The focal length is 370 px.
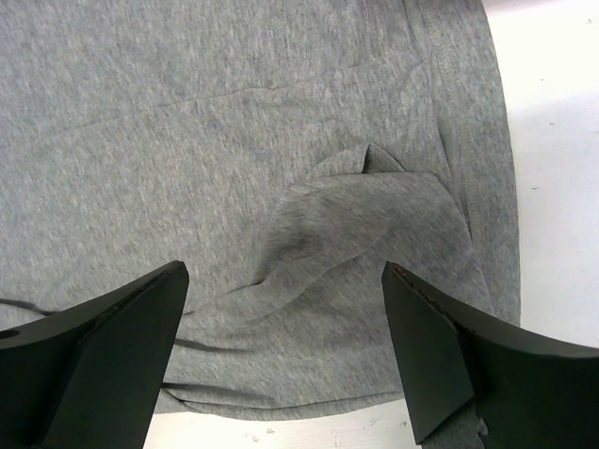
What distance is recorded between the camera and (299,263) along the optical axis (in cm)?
22.0

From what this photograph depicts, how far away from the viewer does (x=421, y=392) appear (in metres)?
0.105

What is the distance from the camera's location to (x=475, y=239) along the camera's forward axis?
20.6cm

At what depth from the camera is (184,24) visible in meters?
0.199

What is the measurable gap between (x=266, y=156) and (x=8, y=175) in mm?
186

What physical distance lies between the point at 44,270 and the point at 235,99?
0.645ft

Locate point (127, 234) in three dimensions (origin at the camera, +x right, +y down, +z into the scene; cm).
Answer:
(-11.5, 0.7, 24.7)

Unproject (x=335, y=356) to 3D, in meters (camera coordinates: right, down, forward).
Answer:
(0.024, 0.088, 0.243)

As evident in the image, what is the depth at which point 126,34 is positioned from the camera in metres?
0.208

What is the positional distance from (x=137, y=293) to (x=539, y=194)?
0.649 ft

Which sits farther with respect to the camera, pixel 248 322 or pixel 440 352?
pixel 248 322

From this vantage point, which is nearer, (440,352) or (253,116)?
(440,352)

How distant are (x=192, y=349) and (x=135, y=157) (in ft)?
0.459

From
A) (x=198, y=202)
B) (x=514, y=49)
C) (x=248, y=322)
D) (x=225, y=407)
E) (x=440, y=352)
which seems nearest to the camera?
(x=440, y=352)

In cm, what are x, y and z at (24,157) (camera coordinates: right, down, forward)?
(-18.5, -4.5, 24.6)

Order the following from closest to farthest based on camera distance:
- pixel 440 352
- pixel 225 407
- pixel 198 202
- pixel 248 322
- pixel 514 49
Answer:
pixel 440 352, pixel 514 49, pixel 198 202, pixel 248 322, pixel 225 407

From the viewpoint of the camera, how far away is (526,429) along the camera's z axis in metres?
0.061

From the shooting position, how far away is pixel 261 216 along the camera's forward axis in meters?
0.223

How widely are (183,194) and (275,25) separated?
0.110 meters

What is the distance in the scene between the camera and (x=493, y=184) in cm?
19.6

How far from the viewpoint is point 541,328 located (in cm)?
21.5

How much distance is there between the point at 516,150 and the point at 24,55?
0.290 m

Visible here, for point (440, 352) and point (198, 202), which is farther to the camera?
point (198, 202)
